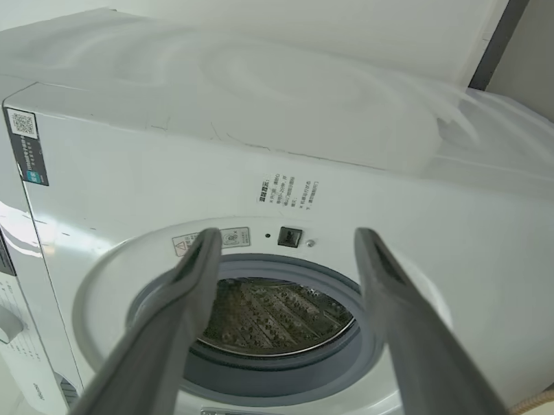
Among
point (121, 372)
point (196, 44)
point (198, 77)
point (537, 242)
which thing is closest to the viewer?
point (121, 372)

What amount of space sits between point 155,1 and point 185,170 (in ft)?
2.077

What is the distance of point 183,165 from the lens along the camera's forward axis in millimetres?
279

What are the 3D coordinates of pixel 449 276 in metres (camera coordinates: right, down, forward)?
(0.184, 0.074, 0.348)

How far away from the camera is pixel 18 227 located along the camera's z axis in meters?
0.325

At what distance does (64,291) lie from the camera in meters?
0.376

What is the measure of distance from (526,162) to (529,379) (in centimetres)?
33.8

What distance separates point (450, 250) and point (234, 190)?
0.722 ft

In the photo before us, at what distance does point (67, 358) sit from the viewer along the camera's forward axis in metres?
0.462

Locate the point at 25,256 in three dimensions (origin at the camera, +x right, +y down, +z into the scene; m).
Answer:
(-0.263, 0.052, 0.348)

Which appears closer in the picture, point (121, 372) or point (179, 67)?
point (121, 372)

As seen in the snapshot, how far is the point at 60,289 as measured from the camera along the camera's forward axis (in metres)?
0.374

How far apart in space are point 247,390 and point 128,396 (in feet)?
1.857

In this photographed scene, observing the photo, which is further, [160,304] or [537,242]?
[537,242]

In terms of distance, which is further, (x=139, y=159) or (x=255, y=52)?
(x=255, y=52)

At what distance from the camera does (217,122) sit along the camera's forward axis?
295mm

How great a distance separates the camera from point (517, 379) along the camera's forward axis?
0.471 meters

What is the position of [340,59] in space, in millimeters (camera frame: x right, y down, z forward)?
(140, -327, 747)

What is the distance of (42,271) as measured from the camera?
0.360 m

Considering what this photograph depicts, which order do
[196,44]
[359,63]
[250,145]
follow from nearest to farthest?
[250,145], [196,44], [359,63]

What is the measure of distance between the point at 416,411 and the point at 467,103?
681 mm

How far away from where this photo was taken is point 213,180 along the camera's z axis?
287 mm

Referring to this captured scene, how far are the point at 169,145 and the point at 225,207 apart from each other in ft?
0.231
